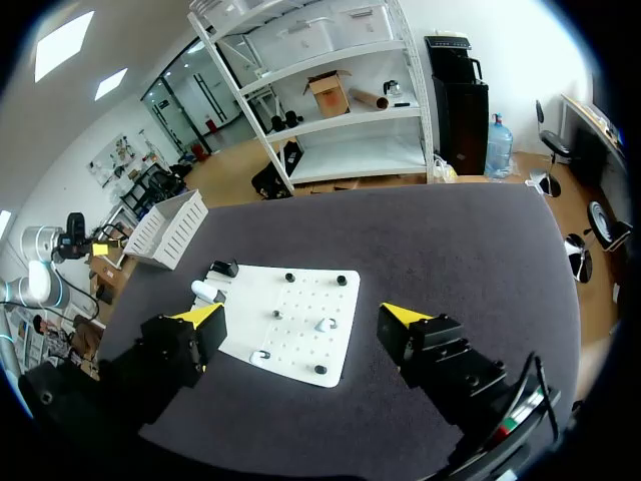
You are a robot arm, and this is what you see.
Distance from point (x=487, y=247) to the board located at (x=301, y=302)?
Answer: 28.4 centimeters.
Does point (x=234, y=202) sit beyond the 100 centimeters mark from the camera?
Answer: Yes.
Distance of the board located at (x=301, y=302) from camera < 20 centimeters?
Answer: No.
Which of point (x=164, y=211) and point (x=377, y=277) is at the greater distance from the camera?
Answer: Point (x=164, y=211).
